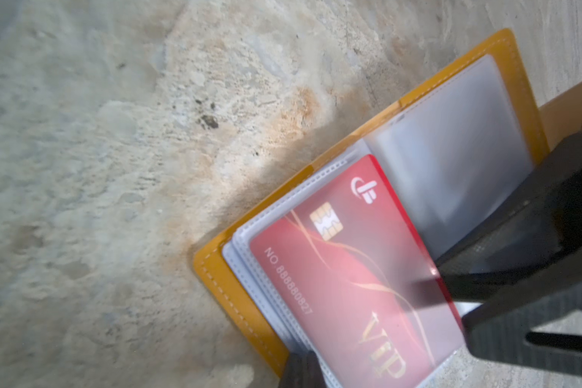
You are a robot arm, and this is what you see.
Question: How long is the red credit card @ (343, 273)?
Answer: Around 8.4 centimetres long.

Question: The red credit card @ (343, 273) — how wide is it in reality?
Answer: My estimate is 5.4 centimetres.

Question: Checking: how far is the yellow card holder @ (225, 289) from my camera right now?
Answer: The camera is 8.8 centimetres from the yellow card holder @ (225, 289).

